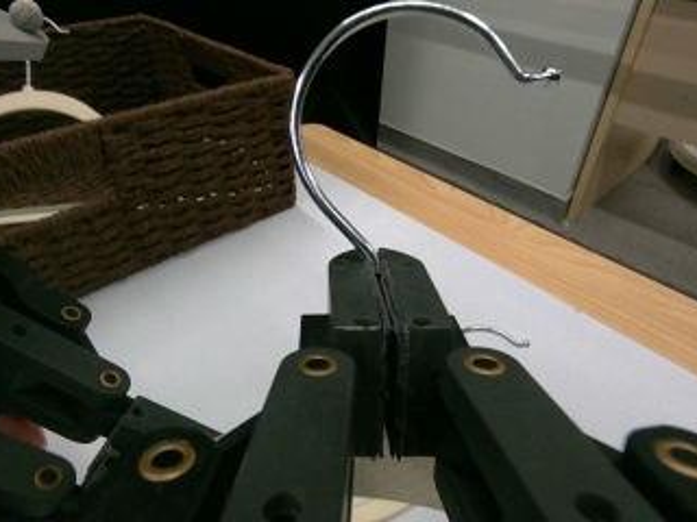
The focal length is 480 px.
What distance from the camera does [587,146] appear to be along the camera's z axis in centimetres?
131.5

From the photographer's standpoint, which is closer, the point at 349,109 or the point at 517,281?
the point at 517,281

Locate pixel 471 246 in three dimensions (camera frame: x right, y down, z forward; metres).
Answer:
(0.106, -0.012, 0.412)

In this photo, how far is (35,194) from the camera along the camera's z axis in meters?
0.27

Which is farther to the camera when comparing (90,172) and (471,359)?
(90,172)

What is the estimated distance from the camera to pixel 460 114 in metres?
1.53

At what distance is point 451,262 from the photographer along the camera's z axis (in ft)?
1.20

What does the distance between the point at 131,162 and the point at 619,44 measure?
1235 mm

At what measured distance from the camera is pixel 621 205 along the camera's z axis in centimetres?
152.1

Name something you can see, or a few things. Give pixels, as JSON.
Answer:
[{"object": "chrome hook", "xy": [299, 133]}]

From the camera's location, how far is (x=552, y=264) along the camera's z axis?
394 millimetres

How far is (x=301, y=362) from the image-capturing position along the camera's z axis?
70 millimetres

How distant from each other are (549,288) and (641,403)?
11.9 cm

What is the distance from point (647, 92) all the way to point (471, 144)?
507mm

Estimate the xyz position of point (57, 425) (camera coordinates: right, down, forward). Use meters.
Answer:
(-0.077, 0.043, 0.121)

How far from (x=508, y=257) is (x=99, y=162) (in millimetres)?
315

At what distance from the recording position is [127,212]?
0.32m

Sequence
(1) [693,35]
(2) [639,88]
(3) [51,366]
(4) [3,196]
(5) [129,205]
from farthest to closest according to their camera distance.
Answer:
(2) [639,88]
(1) [693,35]
(5) [129,205]
(4) [3,196]
(3) [51,366]
